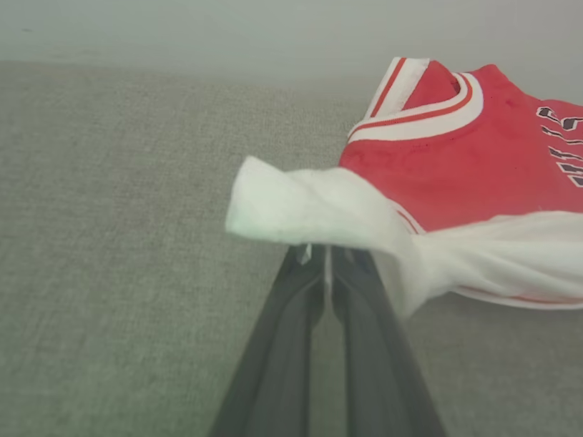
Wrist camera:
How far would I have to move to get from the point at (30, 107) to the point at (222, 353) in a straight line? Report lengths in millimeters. Approximately 188 mm
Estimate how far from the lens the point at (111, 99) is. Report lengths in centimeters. Approximately 22.5 cm
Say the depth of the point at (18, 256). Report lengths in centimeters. Approximately 15.5 cm
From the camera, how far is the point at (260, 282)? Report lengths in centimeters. Approximately 15.1 cm
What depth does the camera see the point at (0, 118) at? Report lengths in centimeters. Approximately 21.0 cm
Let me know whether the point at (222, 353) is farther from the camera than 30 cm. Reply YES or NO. NO
